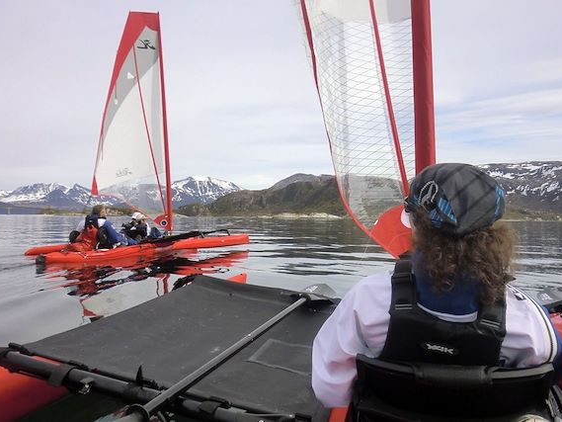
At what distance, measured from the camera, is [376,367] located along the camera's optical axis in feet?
5.88

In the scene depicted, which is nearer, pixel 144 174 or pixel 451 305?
pixel 451 305

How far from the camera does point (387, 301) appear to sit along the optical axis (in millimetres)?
1772

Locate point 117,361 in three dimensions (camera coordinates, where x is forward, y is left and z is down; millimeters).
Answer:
(3474, 1371, 1257)

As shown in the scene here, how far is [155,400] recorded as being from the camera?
232 centimetres

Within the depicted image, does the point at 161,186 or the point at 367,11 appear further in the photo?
the point at 161,186

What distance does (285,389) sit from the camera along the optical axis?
3.04 m

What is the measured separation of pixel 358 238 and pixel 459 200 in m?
24.7

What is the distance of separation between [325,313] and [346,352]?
2.75 m

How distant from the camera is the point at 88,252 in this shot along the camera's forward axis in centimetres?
1235

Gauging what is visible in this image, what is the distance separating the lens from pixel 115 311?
678 cm

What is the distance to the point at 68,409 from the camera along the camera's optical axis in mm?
3605

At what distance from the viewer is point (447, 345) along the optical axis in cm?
168

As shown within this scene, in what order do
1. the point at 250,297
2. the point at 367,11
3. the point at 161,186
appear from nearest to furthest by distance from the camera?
the point at 367,11 < the point at 250,297 < the point at 161,186

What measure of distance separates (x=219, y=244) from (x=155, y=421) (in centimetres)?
1324

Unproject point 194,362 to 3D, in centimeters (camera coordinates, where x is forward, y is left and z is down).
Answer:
(352, 74, 129)

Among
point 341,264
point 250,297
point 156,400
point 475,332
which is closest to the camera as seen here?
point 475,332

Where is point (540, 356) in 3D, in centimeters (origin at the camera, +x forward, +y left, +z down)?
(176, -113, 63)

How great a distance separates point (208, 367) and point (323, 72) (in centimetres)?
273

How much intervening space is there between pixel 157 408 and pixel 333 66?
3.09 metres

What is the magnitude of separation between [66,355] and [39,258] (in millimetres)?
9605

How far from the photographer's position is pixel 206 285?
18.7 ft
